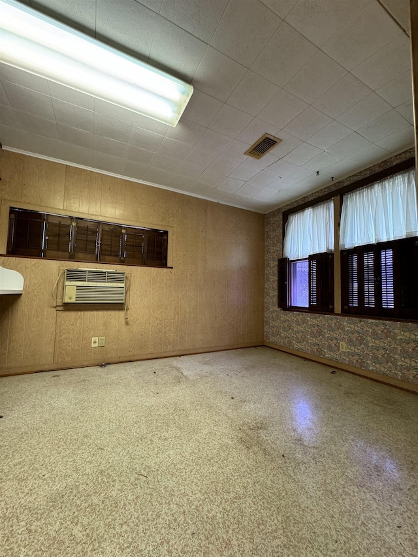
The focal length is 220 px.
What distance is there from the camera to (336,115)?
2.18 metres

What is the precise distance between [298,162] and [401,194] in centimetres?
130

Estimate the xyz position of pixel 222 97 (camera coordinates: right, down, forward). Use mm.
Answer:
(122, -1646, 2006)

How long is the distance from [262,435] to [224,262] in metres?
2.99

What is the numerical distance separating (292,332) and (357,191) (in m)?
2.42

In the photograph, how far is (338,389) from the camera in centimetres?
246

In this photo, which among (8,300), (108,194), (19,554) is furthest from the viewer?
(108,194)

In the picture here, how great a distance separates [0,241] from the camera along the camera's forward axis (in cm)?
271

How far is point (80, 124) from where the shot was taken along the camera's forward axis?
238 centimetres

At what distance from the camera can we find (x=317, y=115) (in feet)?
7.19

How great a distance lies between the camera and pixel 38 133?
8.32ft

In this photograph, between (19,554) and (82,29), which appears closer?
(19,554)

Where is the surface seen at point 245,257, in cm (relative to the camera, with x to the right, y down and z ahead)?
(73, -42, 447)

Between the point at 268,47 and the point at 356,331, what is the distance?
126 inches

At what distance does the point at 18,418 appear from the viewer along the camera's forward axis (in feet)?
5.86

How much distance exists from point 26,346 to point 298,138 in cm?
412

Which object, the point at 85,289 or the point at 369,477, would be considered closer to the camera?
the point at 369,477

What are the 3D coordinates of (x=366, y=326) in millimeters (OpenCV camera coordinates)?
(2070, 637, 2906)

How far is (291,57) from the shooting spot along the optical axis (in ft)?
5.49

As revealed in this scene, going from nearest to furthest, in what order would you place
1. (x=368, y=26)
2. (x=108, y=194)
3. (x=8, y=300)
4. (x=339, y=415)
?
1. (x=368, y=26)
2. (x=339, y=415)
3. (x=8, y=300)
4. (x=108, y=194)

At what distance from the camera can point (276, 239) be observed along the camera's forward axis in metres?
4.44

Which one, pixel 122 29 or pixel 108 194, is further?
pixel 108 194

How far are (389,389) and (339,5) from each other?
3396mm
